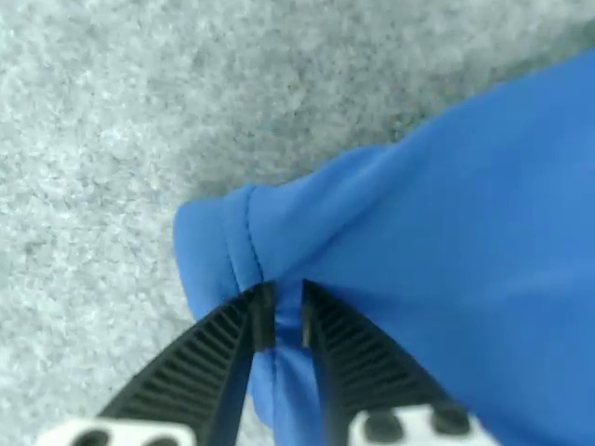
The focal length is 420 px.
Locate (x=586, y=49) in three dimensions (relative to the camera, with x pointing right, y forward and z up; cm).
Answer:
(8.0, 11.6, 4.8)

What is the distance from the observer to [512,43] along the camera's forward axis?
11.7cm

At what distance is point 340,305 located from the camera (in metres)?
0.116

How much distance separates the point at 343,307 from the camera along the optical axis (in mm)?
115

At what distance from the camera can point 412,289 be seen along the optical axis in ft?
0.411

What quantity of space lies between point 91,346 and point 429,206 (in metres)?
0.116

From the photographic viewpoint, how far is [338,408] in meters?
0.082

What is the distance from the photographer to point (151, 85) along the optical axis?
124mm

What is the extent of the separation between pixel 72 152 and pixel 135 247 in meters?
0.034

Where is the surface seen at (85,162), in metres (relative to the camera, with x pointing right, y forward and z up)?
(-0.064, 0.129, 0.019)

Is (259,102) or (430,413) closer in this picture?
(430,413)

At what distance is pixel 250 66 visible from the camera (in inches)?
4.79

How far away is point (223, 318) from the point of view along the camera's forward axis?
0.362 feet

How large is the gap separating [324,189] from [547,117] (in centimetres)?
6.1

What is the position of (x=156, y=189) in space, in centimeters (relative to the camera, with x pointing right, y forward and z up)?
(-4.3, 12.9, 1.1)

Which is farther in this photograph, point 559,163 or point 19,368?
point 19,368

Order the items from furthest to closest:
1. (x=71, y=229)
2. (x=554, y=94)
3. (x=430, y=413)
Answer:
(x=71, y=229)
(x=554, y=94)
(x=430, y=413)

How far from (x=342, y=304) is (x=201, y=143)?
0.063m

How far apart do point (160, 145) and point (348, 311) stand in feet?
0.242

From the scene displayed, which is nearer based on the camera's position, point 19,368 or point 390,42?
point 390,42

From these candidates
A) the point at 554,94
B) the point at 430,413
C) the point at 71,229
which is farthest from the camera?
the point at 71,229

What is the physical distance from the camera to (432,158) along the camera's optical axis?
11.5cm
